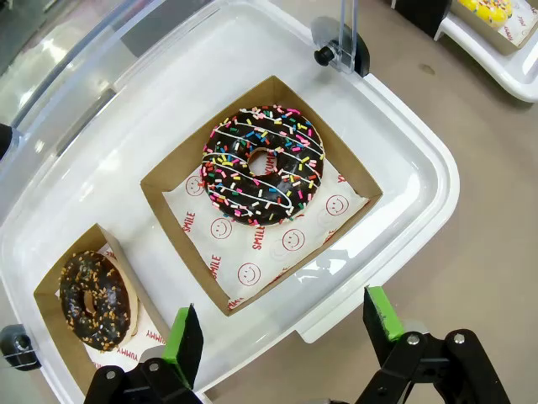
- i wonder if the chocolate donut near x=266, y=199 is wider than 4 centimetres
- Yes.
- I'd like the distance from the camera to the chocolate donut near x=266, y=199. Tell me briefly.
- Estimated at 20.8 centimetres.
